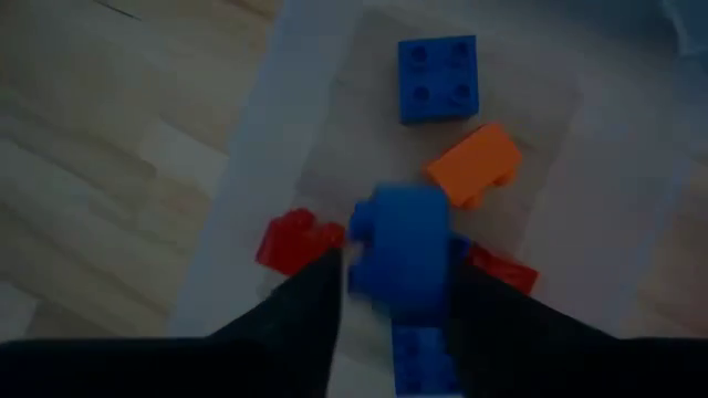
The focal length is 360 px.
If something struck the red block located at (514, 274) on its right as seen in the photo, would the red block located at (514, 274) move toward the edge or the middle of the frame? the middle
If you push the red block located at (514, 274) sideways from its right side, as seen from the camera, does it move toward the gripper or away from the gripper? toward the gripper
